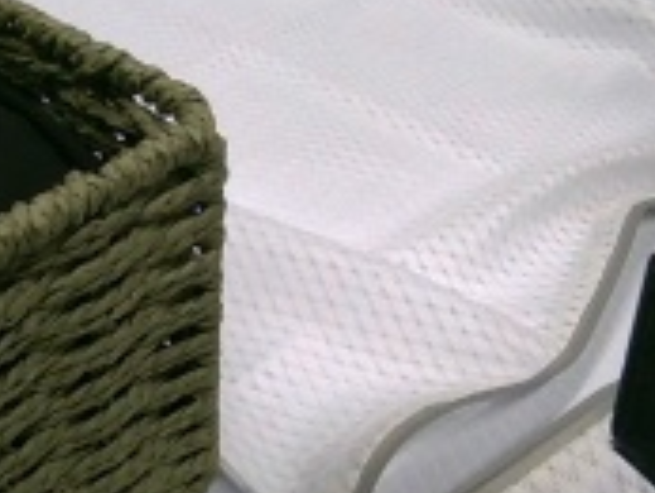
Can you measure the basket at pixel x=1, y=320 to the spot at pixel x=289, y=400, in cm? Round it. Around 14 cm.
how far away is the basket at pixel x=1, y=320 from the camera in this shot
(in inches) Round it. Roughly 5 in.
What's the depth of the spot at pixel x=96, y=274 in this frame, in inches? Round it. The camera is 6 in from the spot at pixel x=96, y=274.
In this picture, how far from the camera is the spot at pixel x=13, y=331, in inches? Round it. 5 in.
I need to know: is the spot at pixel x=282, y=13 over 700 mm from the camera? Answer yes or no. No.
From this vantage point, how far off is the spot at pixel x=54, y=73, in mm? Its depth is about 171 mm.
